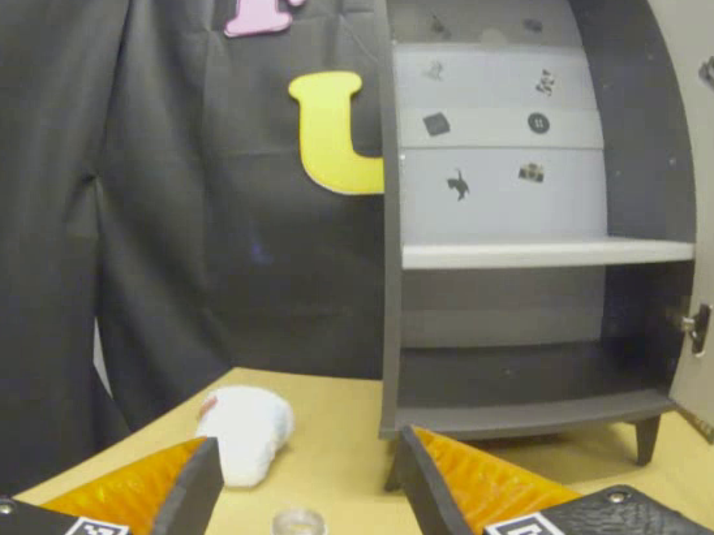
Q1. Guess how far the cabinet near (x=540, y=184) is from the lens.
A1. about 64.5 cm

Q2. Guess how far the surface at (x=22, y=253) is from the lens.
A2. about 69.9 cm

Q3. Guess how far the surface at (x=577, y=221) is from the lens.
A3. about 64.6 cm

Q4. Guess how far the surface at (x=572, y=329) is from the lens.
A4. about 65.1 cm

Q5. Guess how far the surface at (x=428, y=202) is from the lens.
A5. about 67.3 cm

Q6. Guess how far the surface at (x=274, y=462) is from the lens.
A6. about 54.8 cm

